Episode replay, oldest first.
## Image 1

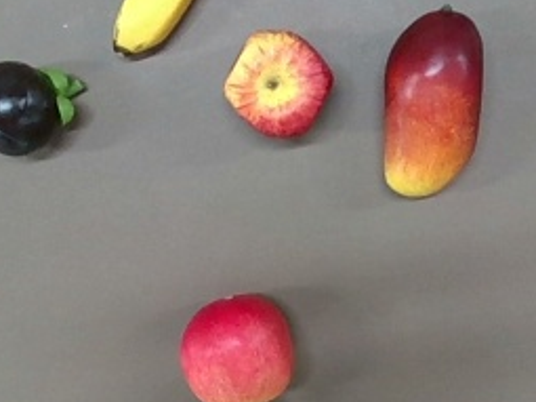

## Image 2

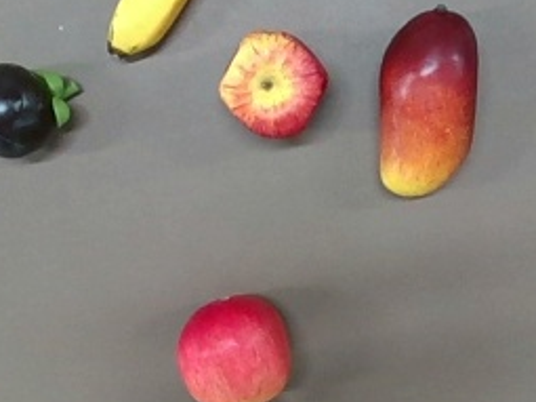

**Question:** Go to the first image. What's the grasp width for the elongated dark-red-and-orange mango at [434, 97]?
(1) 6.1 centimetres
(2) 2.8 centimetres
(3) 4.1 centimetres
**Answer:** 1

